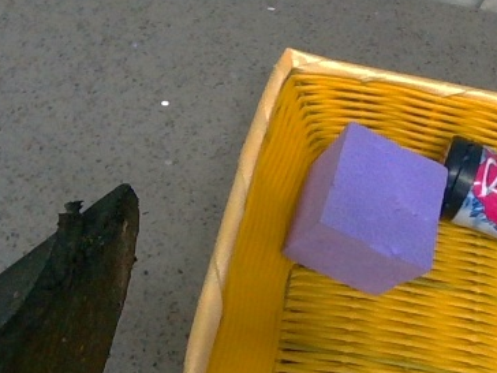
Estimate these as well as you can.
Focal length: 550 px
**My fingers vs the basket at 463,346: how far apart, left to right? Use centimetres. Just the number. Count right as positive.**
7.1

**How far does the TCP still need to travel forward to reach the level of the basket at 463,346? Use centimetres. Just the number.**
10.8

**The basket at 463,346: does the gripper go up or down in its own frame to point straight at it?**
down

